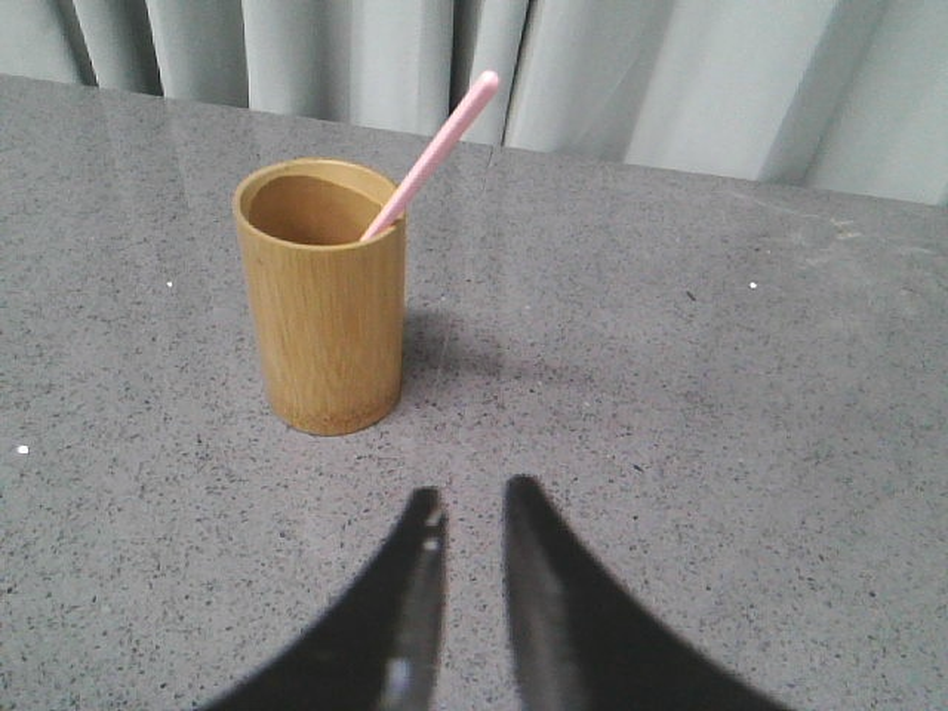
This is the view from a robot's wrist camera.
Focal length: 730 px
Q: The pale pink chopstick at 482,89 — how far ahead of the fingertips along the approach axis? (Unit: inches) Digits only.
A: 7.4
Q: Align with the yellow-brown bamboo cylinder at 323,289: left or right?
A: left
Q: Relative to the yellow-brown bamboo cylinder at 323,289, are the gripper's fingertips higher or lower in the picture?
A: lower
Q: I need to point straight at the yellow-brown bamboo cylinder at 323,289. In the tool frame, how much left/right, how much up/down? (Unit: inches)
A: left by 2.8 and down by 1.0
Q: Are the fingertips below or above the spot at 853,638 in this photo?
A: above
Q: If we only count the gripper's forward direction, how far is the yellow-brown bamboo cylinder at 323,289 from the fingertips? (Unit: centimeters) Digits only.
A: 22.0
